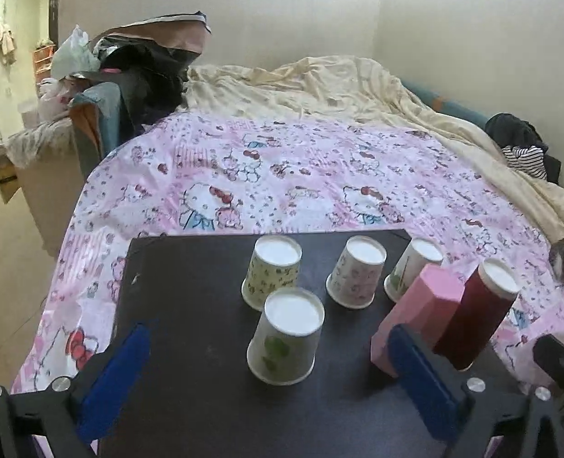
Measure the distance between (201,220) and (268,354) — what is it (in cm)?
28.3

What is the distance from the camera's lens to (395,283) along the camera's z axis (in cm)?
36.6

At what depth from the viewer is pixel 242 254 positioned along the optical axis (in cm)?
40.5

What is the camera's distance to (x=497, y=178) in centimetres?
75.0

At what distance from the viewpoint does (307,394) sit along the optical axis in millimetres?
246

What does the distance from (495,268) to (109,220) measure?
553mm

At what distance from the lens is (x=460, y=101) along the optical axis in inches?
43.39

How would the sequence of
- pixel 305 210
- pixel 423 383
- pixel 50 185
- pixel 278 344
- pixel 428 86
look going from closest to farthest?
pixel 423 383
pixel 278 344
pixel 305 210
pixel 50 185
pixel 428 86

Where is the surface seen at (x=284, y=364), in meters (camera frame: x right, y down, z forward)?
(0.004, 0.122, 0.233)

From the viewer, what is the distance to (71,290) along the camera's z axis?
302 millimetres

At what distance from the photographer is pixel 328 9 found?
1.413 meters

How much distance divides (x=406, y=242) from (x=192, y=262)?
0.380 m

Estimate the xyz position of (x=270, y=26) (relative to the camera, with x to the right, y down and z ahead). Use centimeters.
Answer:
(-5.1, -125.3, 140.9)

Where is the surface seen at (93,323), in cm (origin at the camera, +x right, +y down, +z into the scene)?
(-21.8, 10.8, 25.8)

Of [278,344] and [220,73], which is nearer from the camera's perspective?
[278,344]

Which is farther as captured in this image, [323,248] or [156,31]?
[156,31]

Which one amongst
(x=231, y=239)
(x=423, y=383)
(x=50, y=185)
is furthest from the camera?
(x=50, y=185)

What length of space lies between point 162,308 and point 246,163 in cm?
43.0

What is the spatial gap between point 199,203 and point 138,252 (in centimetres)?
14.7

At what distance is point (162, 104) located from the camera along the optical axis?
101.5 cm

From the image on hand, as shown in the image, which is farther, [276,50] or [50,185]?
[276,50]

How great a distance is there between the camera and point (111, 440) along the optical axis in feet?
0.532
